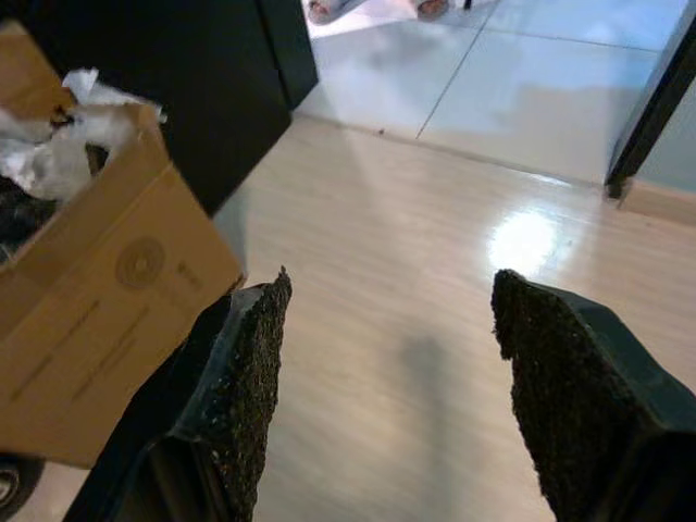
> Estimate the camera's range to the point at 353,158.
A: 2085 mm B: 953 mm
B
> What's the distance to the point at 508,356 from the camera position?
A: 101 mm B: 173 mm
A
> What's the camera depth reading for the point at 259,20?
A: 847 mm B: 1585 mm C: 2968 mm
A
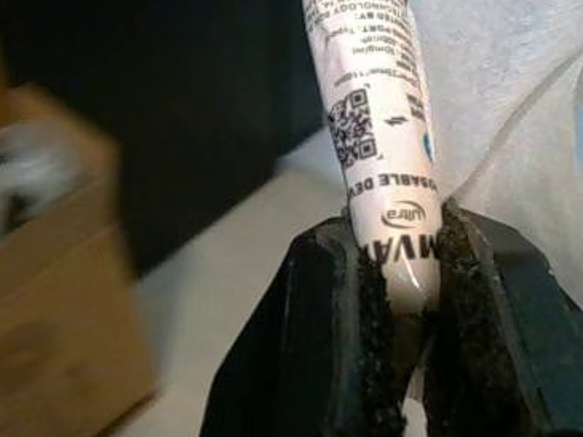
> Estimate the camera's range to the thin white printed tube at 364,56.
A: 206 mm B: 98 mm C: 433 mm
B
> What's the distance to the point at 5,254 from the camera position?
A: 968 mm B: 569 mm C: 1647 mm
B
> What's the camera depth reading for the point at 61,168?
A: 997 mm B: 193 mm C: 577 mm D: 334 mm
C
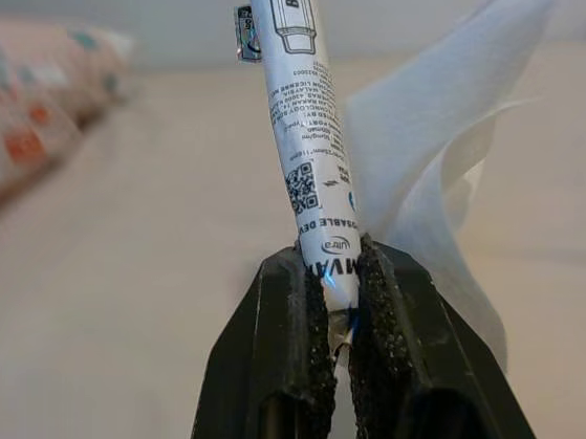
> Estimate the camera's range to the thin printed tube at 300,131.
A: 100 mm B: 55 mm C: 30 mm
A
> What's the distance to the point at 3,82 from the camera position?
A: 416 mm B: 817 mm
A
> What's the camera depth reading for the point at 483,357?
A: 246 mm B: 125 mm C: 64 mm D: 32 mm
C
